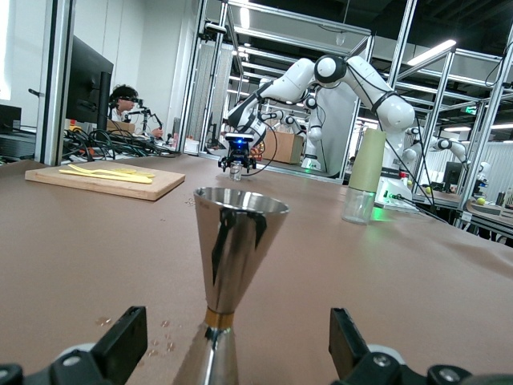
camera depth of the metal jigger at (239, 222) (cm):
13.6
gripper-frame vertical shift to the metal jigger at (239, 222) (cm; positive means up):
5.3
